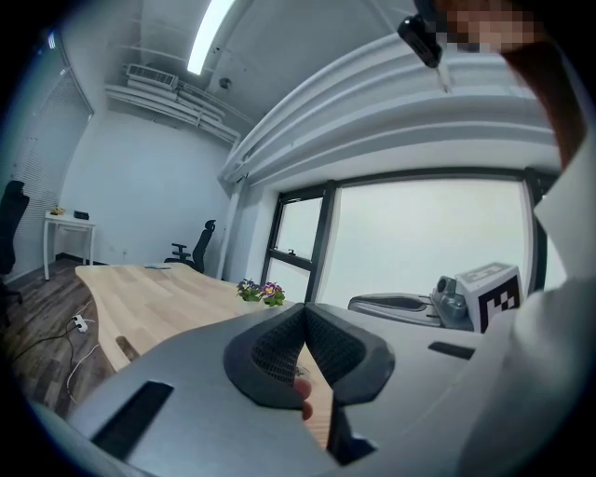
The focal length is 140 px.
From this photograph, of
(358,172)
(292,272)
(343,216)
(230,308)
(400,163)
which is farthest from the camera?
(292,272)

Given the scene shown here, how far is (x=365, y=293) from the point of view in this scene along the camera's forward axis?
3.415 feet

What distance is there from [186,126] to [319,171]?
105.08 inches

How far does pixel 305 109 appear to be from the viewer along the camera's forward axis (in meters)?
1.078

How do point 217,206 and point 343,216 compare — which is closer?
point 343,216

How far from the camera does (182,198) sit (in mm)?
1920

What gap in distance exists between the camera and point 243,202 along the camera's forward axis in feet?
7.798

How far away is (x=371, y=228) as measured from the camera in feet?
3.624

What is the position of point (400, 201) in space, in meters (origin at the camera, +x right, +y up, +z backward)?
(0.802, 0.285, -0.958)

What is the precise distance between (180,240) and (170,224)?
0.322 metres

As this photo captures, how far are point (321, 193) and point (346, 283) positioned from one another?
94.1 centimetres

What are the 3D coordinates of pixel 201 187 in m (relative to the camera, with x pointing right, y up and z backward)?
(-1.739, 0.885, -2.123)

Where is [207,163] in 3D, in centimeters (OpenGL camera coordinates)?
(-168.6, 135.2, -211.8)

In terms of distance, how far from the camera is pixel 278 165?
166.7 centimetres

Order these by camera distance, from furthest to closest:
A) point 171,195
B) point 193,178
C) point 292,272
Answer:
point 193,178 → point 171,195 → point 292,272

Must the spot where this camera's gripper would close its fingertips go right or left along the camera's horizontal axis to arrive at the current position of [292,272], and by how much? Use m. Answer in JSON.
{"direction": "left", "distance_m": 0.088}

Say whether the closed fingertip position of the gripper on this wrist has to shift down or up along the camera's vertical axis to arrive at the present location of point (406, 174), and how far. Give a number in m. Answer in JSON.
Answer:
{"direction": "up", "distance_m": 0.546}

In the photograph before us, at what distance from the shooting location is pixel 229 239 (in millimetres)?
2407

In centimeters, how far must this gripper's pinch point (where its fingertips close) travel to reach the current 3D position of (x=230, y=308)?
59.4

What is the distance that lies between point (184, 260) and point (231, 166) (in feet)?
4.863

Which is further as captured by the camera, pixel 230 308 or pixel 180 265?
pixel 180 265

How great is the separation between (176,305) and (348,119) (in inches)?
58.34

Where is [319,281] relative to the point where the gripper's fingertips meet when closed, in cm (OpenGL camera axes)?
(18.5, -37.1, -119.0)

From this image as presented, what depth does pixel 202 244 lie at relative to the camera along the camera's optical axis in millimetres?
1855

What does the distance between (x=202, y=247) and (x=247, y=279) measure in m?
0.832

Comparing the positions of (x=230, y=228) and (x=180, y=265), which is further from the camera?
(x=230, y=228)

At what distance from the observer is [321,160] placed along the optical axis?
115.8 centimetres
